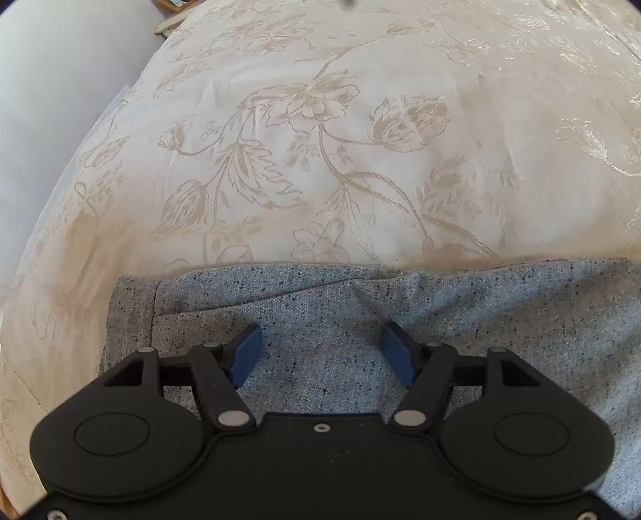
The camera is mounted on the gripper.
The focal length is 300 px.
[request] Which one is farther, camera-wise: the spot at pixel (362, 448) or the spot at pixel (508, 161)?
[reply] My answer is the spot at pixel (508, 161).
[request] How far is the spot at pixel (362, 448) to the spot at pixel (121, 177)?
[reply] Approximately 32.7 centimetres.
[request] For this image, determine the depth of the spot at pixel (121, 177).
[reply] Roughly 25.6 centimetres from the viewpoint.
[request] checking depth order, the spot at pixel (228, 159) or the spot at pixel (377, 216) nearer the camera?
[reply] The spot at pixel (377, 216).
